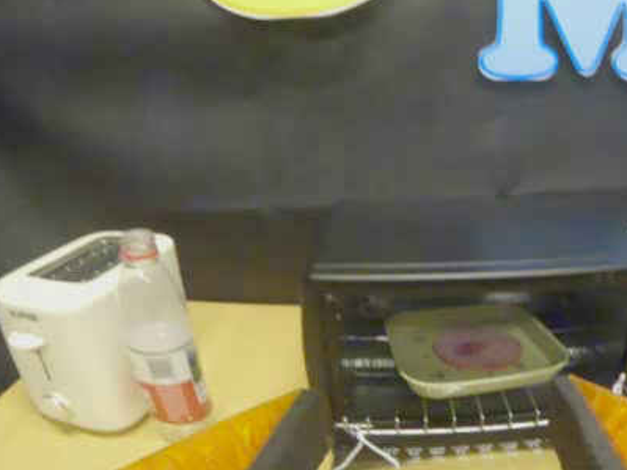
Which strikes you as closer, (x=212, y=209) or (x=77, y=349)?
(x=77, y=349)

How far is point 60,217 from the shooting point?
75.8 centimetres

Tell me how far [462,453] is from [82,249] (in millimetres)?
480

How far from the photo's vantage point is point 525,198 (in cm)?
65.9

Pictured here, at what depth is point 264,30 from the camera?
2.094ft

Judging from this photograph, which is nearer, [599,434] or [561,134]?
[599,434]

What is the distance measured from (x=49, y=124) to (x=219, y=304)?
0.418 metres

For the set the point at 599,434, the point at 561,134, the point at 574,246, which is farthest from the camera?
the point at 561,134

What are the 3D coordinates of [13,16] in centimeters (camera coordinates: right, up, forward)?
(-53.3, 37.7, 66.6)

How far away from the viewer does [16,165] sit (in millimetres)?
731

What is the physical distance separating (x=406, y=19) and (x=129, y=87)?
416mm

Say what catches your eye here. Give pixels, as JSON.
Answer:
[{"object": "electric oven", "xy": [514, 305]}]

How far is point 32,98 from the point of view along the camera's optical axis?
697 millimetres

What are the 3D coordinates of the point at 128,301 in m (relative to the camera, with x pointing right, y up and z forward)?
(-0.160, -0.067, 0.411)

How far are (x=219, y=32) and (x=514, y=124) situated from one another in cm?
44.4

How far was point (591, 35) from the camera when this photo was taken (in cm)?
58.5

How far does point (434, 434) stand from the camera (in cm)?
41.8

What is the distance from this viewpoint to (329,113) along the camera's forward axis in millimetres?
670
